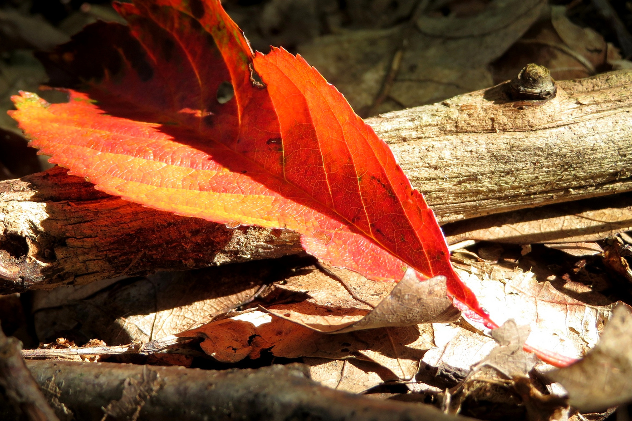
The range from the camera to the red autumn leaf at (231,138) is 0.111 m.
Taking depth into account, the spot at pixel (182,306) and the knot on log at (7,257) are 0.032 m apart.
In this image, the depth of the knot on log at (7,257) is roughly 0.104 m.
Straight-line distance, the spot at pixel (165,28) to the red autumn leaf at (231,138): 0.026 m.
From the viewpoint of this photo, the spot at pixel (576,303) is 0.110 m away.
